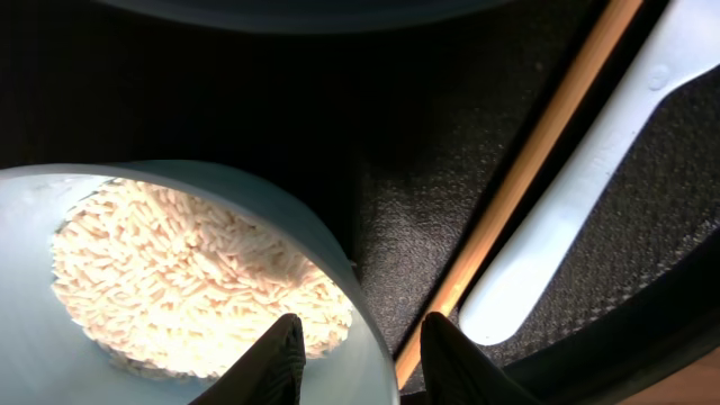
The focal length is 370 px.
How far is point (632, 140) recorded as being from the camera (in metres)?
0.100

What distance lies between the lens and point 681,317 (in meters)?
0.121

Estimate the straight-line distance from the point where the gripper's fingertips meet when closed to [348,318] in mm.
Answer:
22

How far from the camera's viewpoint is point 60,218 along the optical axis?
0.335ft

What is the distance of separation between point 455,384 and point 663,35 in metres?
0.099

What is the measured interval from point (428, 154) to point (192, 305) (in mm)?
83

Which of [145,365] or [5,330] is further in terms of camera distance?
[145,365]

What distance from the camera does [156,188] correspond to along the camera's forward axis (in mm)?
98

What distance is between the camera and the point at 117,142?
4.26 inches

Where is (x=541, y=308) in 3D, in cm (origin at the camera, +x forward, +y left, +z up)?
(13.0, -6.4, -3.8)

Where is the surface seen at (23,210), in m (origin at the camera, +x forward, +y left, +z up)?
(0.095, 0.089, -0.002)

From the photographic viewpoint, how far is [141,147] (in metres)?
0.109

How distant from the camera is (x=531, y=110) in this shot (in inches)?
4.11

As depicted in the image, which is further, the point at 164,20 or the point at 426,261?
the point at 426,261

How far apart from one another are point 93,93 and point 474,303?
0.133 metres

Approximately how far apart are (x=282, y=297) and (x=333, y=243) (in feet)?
0.074

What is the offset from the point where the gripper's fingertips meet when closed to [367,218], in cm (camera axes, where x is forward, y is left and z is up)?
(2.2, -0.2, 2.9)

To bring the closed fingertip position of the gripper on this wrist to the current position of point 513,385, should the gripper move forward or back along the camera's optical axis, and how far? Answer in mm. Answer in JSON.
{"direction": "back", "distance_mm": 35}

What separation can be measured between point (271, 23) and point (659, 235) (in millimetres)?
137

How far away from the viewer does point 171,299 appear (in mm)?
108

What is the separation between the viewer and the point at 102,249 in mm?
104

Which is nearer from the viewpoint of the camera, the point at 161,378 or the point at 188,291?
the point at 188,291

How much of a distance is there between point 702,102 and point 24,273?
0.200 meters

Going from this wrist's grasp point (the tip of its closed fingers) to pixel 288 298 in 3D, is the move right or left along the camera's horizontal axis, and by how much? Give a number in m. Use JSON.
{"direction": "left", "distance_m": 0.022}

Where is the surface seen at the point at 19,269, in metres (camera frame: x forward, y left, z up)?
(0.102, 0.097, -0.019)
